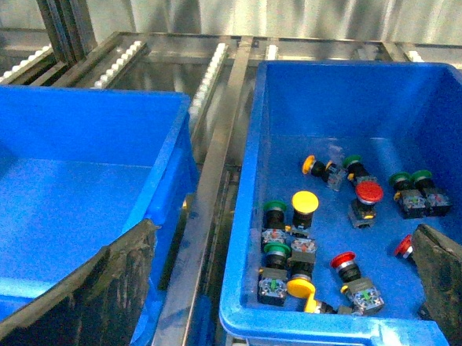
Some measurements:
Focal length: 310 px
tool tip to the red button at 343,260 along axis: 22.3 cm
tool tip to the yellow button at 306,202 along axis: 28.2 cm
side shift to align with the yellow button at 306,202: right 6.4 cm
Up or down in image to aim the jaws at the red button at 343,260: down
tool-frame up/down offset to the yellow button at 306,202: down 20.5 cm
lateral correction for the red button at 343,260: right
